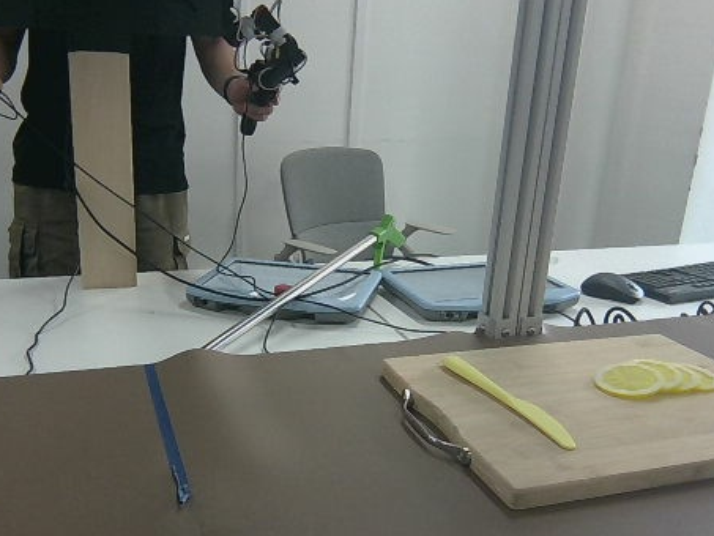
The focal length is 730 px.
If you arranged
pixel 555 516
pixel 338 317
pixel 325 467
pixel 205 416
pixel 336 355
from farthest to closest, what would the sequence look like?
1. pixel 338 317
2. pixel 336 355
3. pixel 205 416
4. pixel 325 467
5. pixel 555 516

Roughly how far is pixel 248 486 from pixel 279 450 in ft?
0.183

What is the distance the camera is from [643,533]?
0.486m

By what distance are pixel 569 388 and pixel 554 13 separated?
0.356 meters

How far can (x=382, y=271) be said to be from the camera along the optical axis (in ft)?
4.378

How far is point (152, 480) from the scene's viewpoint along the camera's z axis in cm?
50.9

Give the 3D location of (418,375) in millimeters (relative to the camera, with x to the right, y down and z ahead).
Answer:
(56, 99, 674)

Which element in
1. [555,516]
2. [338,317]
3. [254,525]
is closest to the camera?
[254,525]

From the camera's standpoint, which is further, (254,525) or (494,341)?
(494,341)

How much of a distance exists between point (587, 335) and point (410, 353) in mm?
221

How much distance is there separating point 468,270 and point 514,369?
694 mm

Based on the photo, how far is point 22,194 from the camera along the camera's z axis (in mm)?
1557

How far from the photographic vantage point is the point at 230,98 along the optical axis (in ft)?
5.032

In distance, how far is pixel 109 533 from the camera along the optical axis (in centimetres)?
44.7

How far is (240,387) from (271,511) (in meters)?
0.198

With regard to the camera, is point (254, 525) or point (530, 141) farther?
point (530, 141)

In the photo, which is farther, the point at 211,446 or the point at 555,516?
the point at 211,446

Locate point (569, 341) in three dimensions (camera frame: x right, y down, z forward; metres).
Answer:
(0.233, 0.081, 0.820)

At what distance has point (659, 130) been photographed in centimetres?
268.5

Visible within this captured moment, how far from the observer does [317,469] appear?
538 mm

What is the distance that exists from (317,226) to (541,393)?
5.744ft

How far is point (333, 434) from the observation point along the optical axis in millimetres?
590

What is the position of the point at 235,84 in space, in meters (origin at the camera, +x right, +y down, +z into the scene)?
(-0.252, -0.381, 1.527)
